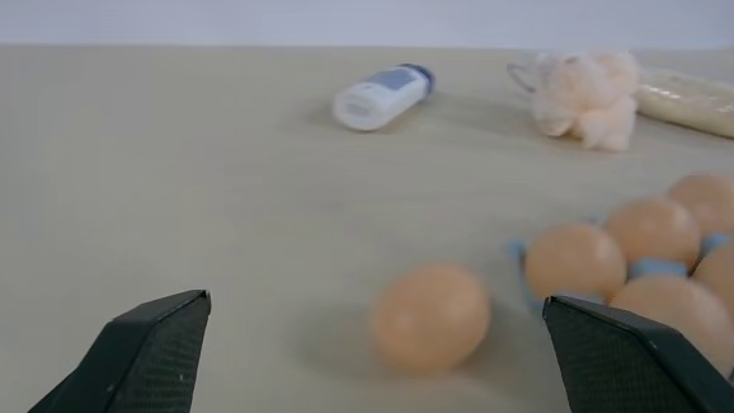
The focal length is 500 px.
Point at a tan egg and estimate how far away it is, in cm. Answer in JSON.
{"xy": [429, 320], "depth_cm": 17.7}
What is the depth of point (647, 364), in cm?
6.9
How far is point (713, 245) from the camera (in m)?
0.206
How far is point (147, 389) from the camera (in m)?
0.070
